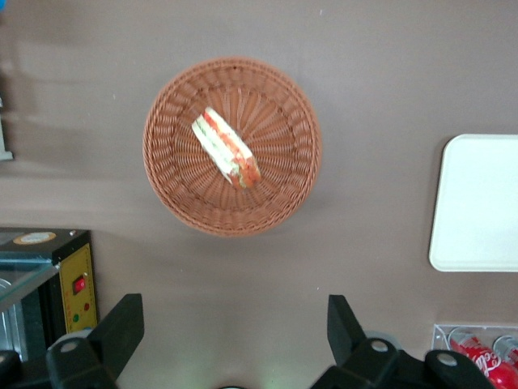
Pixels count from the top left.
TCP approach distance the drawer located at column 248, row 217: not found
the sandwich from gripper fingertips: 0.329 m
